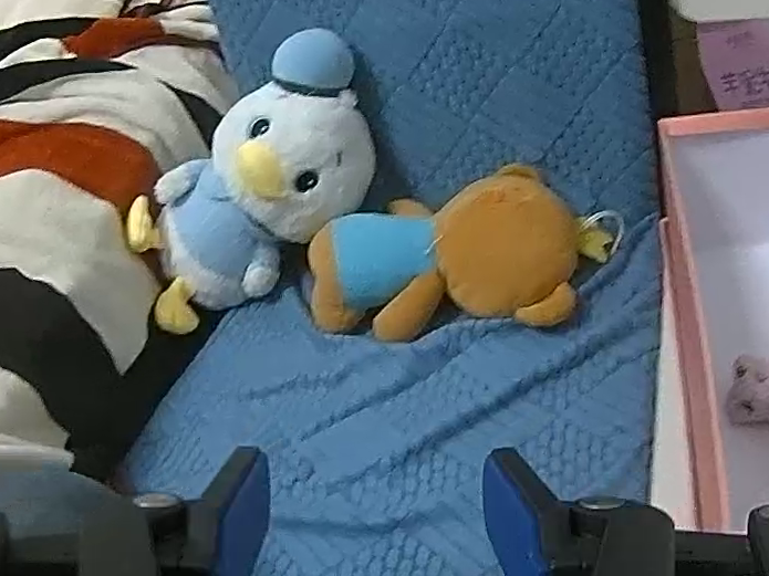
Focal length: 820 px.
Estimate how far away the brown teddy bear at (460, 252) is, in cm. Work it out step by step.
Physical size ≈ 23.6 cm
Endpoints: (310, 267), (609, 238)
Size in the image = √((609 - 310)² + (267 - 238)²) = 300 px
Depth = focal length · physical size / size in the image = 820 · 23.6 / 300 = 64.5 cm
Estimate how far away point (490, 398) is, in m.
0.552
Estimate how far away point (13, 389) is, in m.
0.527
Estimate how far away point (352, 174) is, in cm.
67.0
